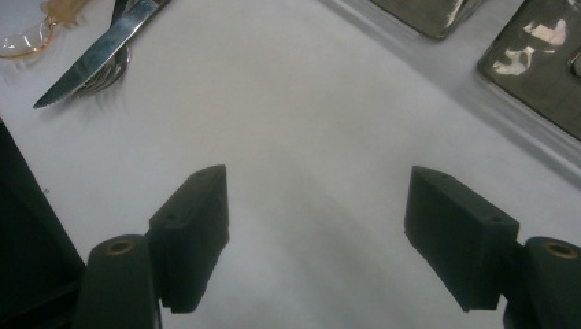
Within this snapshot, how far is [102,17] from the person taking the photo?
8.67 inches

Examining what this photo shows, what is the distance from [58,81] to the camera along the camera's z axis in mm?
187

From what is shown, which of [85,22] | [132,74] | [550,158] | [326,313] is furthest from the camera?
[85,22]

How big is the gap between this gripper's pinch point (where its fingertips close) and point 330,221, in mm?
51

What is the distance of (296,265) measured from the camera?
0.488 ft

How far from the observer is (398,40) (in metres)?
0.200

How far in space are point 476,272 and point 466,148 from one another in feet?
0.393

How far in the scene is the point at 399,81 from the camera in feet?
0.616

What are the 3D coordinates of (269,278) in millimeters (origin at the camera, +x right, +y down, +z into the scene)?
(-10, 57, 147)

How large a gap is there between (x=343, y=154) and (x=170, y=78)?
123mm

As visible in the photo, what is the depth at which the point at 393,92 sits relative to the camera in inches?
7.27

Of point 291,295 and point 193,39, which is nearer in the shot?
point 291,295

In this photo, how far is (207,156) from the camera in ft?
0.568

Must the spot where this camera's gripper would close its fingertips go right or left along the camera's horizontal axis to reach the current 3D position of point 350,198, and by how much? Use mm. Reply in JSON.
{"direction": "right", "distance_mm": 23}

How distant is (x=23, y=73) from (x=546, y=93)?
12.72 inches

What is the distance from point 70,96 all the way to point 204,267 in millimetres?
178

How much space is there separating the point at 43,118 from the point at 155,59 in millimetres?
79

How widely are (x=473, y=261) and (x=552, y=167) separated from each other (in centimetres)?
13.9

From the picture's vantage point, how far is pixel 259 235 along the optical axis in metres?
0.155

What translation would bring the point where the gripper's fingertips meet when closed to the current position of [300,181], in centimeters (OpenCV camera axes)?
(-0.3, 0.3, 5.3)

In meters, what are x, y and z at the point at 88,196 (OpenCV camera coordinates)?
(-0.113, 0.018, 0.166)

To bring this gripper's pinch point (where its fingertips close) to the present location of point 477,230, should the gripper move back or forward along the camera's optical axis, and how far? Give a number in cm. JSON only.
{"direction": "back", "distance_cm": 4.4}

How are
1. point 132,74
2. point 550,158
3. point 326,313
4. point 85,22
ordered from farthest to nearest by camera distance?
point 85,22 > point 132,74 > point 550,158 > point 326,313

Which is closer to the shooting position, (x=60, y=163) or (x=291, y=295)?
(x=291, y=295)

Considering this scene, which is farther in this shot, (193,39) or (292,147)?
(193,39)

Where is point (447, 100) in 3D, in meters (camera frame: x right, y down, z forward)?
(0.096, -0.039, 0.181)

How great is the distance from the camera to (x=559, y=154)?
16.5cm
